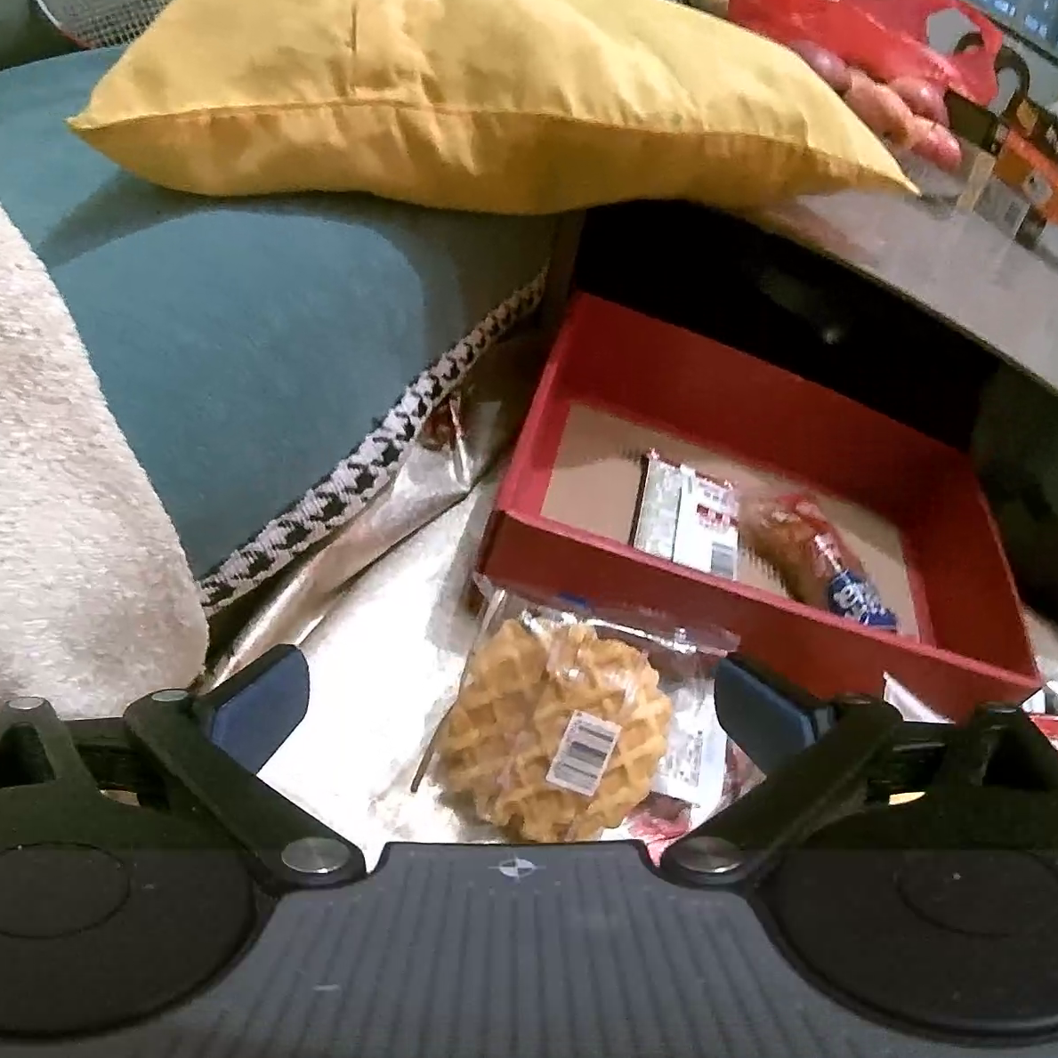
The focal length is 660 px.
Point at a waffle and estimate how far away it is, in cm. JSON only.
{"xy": [563, 740], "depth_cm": 22.1}
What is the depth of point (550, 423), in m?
0.39
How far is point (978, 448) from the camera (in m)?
0.36
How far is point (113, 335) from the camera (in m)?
0.17
